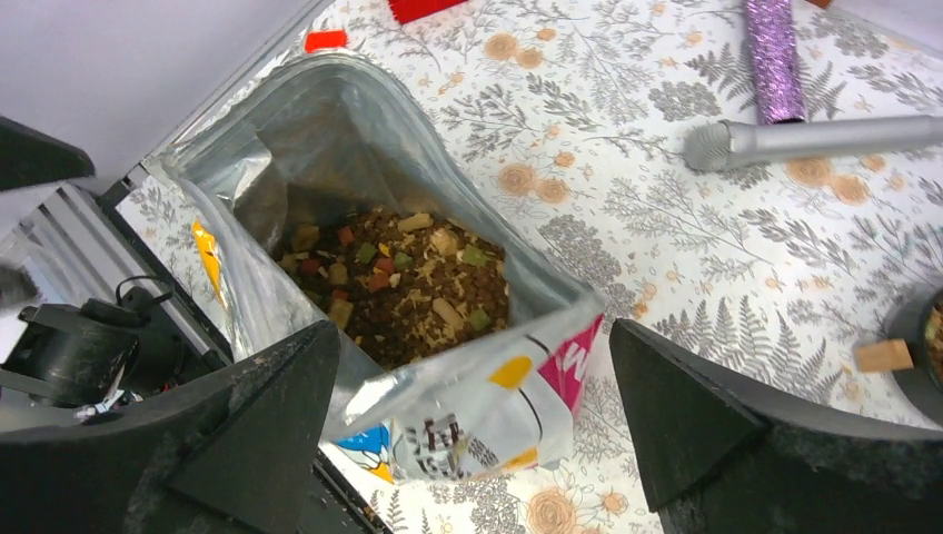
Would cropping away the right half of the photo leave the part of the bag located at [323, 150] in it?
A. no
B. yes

B. yes

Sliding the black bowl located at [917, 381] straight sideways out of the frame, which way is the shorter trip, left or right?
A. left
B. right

B. right

